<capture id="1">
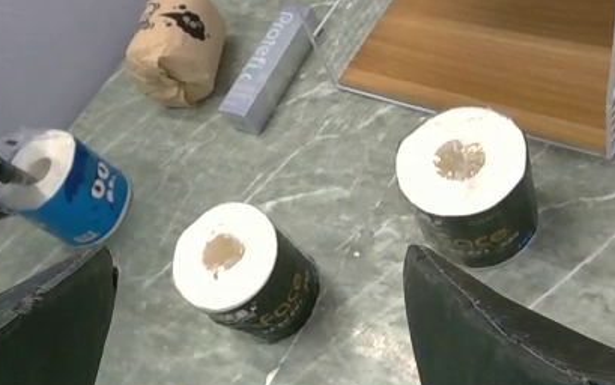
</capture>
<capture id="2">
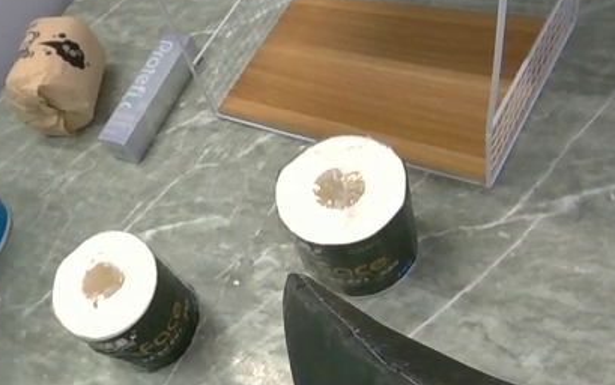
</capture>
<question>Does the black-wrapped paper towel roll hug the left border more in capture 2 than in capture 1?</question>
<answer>yes</answer>
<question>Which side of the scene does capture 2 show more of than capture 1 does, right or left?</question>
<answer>right</answer>
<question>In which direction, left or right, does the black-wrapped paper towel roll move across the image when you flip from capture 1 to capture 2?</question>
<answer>left</answer>
